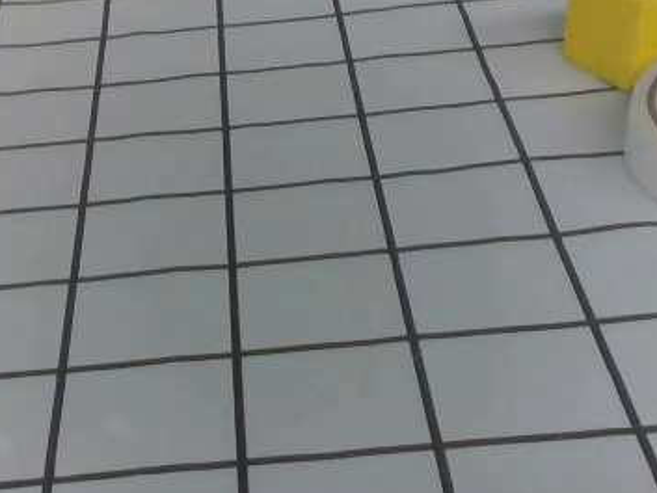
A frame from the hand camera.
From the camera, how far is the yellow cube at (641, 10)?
39.8 centimetres
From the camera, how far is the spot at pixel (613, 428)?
28.8 centimetres
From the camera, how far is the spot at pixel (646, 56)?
41.1 centimetres
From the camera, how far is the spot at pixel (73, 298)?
33.8 centimetres
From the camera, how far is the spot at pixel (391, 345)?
31.6 centimetres
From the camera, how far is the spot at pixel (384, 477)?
27.7 centimetres
